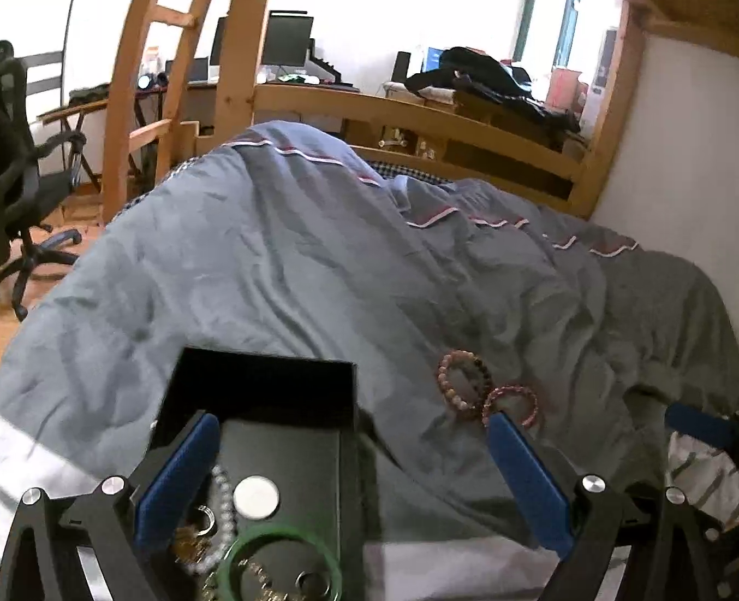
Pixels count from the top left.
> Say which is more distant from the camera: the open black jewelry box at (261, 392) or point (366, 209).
point (366, 209)
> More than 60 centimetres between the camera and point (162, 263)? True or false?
false
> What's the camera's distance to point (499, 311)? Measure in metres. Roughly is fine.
around 0.36 metres
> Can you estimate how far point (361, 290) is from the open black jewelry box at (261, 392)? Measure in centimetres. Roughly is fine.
around 14 centimetres
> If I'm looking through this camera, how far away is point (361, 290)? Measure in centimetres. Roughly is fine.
around 33 centimetres
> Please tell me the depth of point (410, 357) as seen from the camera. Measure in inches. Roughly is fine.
around 12 inches
